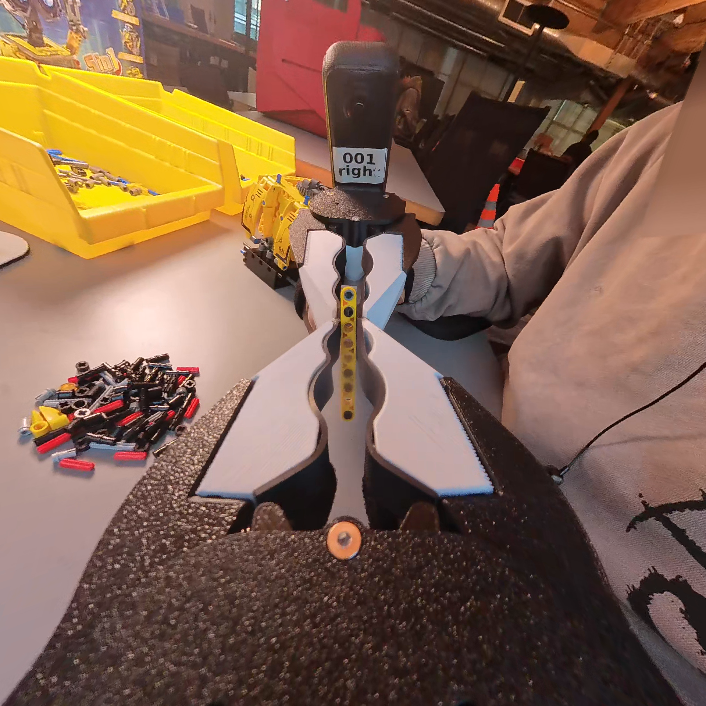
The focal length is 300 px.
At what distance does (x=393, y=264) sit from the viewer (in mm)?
186

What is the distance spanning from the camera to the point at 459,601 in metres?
0.04

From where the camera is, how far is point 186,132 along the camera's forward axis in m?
0.39

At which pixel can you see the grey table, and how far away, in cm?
(160, 305), 28.5 cm

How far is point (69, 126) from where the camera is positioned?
421mm

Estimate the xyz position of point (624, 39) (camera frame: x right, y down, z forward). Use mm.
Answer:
(4009, -4627, 4367)

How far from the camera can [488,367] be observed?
37.5cm

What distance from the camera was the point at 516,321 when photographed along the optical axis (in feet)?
1.38

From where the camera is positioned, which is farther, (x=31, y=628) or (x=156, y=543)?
(x=31, y=628)

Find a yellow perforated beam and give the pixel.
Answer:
(349, 357)

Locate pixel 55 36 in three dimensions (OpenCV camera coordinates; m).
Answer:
(-0.413, -0.439, 0.411)

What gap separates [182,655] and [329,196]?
0.818ft

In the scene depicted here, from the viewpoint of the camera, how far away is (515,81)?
448.6 cm

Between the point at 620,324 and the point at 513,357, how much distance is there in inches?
4.15

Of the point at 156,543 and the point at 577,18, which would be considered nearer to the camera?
the point at 156,543

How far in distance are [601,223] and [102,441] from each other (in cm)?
44.3

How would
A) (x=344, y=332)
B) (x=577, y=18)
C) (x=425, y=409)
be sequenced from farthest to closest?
(x=577, y=18)
(x=344, y=332)
(x=425, y=409)

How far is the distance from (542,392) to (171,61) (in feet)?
3.00

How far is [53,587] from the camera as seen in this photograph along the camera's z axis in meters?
0.14
